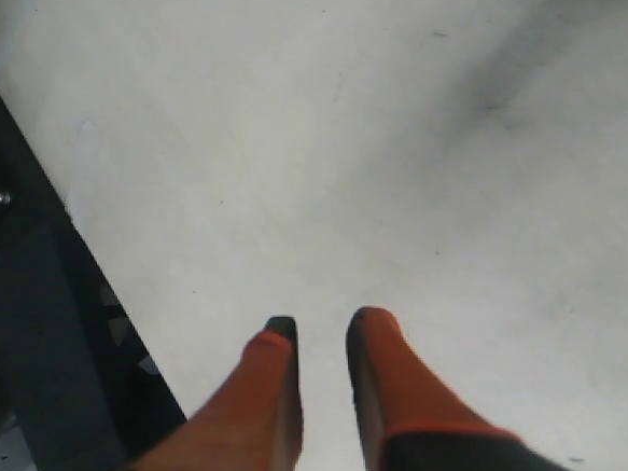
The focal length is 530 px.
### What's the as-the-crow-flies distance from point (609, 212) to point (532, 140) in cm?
3.9 cm.

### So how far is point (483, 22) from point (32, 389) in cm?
40.9 cm.

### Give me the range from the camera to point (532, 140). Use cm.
20.9 cm.

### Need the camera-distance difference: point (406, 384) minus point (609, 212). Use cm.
-11.3 cm.

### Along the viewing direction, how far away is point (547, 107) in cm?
20.6 cm.

